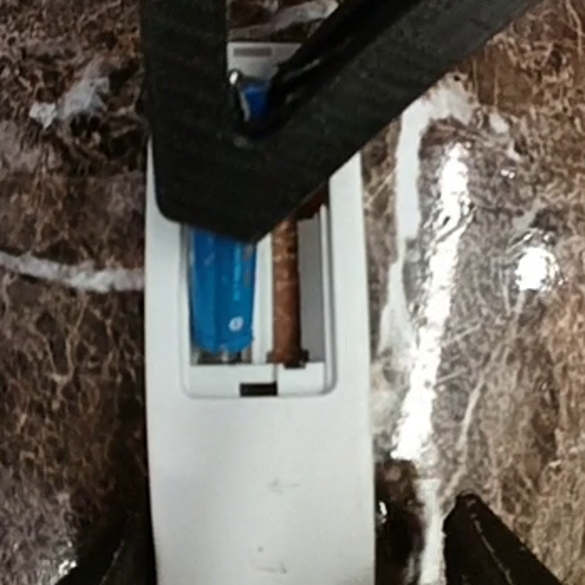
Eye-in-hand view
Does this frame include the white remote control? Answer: Yes
